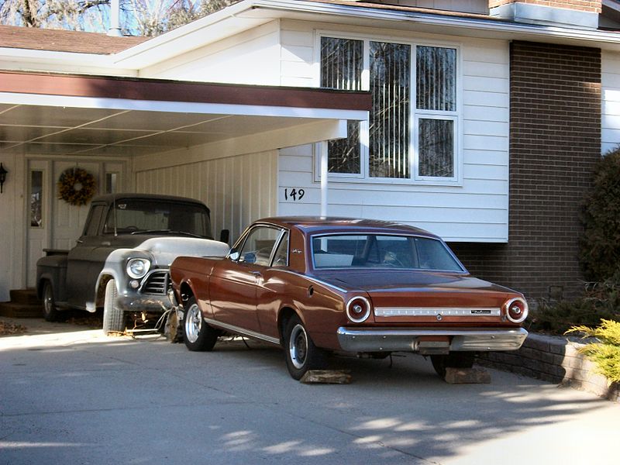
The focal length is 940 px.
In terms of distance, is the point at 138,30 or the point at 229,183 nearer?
the point at 229,183

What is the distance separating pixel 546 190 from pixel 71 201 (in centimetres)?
908

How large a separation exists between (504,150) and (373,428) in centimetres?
924

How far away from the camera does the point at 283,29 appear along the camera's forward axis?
13.8 m

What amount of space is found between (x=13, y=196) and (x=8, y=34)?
333 centimetres

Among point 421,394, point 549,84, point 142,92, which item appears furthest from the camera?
point 549,84

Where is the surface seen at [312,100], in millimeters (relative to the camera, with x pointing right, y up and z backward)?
(34, 1669, -11820)

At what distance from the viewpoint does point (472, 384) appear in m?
9.00

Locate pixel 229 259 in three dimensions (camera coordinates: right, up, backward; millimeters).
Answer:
(-891, -294, -10297)

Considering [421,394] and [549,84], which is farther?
[549,84]

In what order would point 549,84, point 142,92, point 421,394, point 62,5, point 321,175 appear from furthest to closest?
point 62,5 → point 549,84 → point 321,175 → point 142,92 → point 421,394

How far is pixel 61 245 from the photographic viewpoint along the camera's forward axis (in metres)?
18.5

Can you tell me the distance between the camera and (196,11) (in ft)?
113

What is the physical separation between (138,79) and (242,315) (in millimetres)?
3179

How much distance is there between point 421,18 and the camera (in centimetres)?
1394

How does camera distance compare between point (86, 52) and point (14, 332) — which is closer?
point (14, 332)

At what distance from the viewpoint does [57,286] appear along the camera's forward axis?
14.0 m

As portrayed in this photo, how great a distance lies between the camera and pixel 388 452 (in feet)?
20.5

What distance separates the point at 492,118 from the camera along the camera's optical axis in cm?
1527

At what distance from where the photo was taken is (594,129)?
15.8 metres

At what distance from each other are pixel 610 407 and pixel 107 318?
22.1 ft

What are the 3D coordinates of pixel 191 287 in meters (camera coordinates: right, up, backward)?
(-1.38, -0.63, -10.84)

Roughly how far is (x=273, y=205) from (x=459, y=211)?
125 inches
